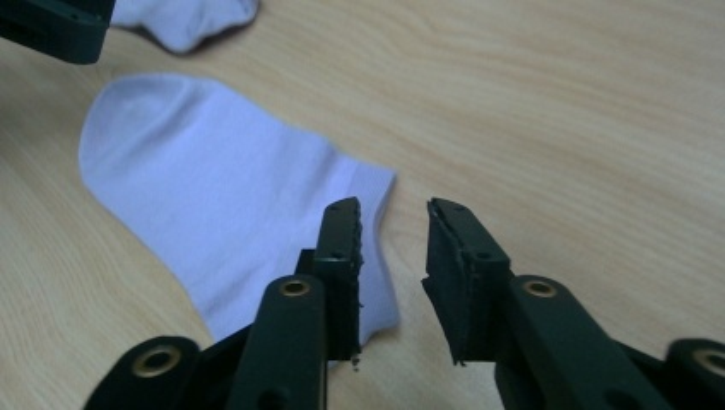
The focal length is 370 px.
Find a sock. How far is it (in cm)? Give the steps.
Pixel: (218, 180)
Endpoints: (197, 308), (289, 127)
Size in pixels = sqrt((289 - 197)**2 + (308 - 127)**2) = 203 px
Real size ~ 9.0 cm
Distance from the camera = focal length * real size / size in pixels = 370 * 9.0 / 203 = 16.4 cm
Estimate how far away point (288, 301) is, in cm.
6.5
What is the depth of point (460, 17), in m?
0.210
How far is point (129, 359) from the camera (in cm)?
5.6
